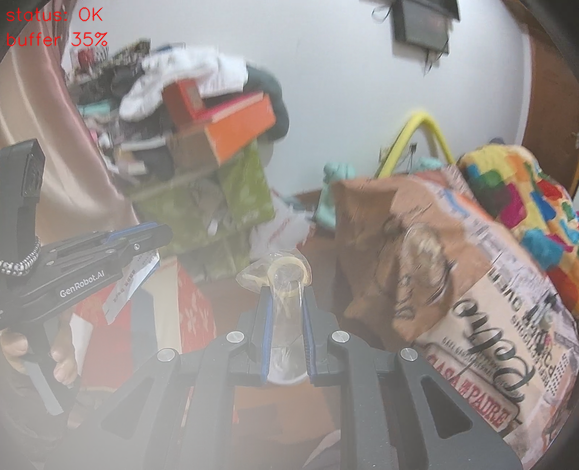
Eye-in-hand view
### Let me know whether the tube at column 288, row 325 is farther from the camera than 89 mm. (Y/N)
Y

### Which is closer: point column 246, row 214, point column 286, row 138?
point column 246, row 214

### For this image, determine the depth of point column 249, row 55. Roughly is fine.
696 mm

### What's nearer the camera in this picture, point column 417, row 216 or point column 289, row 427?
point column 417, row 216

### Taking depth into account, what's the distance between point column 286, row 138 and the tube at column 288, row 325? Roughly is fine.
1047 mm

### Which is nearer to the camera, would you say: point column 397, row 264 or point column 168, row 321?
point column 397, row 264

